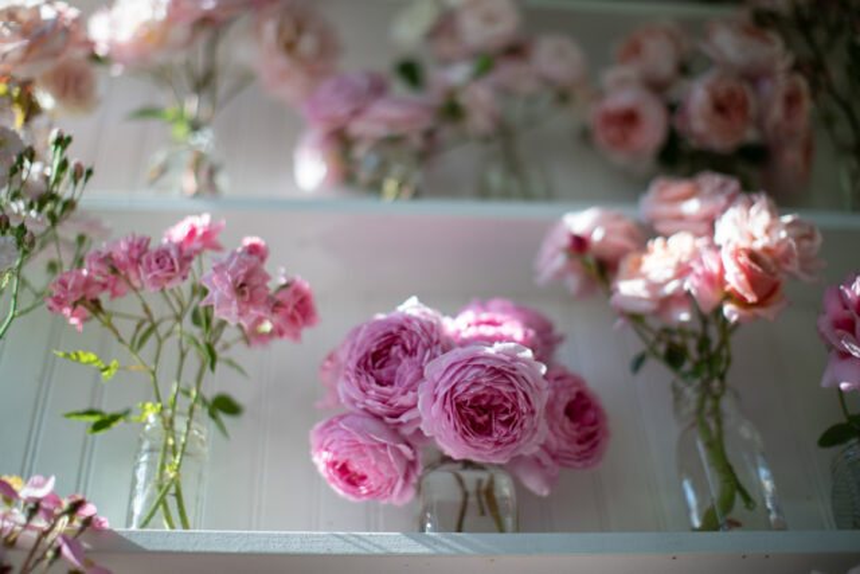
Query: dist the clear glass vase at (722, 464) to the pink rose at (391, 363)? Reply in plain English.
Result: ~25.9 centimetres
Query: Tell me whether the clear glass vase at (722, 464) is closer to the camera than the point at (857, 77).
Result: yes
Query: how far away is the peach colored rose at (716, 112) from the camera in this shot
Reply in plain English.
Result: 126.1 centimetres, roughly.
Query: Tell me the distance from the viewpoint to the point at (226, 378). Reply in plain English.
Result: 111.0 centimetres or so.
